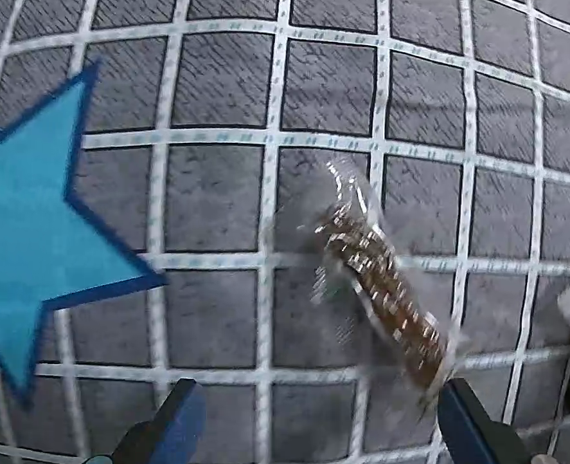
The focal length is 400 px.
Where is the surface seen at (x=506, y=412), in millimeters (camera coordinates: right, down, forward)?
(118, 95, 172)

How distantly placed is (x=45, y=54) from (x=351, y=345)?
0.19 m

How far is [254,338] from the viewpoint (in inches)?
6.21

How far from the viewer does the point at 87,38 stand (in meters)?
0.14

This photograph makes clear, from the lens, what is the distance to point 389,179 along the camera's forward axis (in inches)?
6.35

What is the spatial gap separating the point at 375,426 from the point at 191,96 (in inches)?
6.53

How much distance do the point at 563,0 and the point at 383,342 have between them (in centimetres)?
23.5

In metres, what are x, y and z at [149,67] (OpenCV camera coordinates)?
(-0.057, -0.070, 0.149)

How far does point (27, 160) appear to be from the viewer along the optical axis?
14.5cm

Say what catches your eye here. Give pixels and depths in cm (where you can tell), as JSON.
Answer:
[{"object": "light blue star", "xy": [15, 224], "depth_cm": 14.5}, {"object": "clear-wrapped brown snack bar", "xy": [382, 295]}, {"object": "white grid", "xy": [265, 37], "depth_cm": 15.4}]

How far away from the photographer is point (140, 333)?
153 millimetres

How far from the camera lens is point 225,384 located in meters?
0.16

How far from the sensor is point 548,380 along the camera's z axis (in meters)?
0.17

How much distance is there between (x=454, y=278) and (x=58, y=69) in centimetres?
20.1

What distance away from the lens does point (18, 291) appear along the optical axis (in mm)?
146
